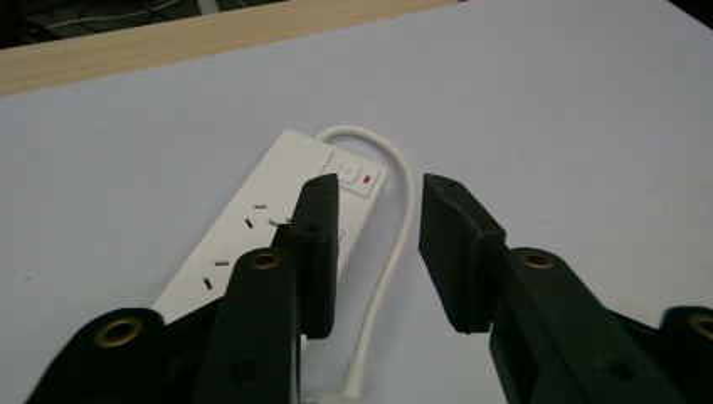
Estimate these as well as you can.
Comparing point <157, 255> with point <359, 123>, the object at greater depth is point <359, 123>.
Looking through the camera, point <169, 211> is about 0.256 m away.
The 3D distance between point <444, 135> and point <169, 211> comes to 0.231 m.
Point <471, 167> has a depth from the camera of 0.307 m.
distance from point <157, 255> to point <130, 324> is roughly 0.198 m
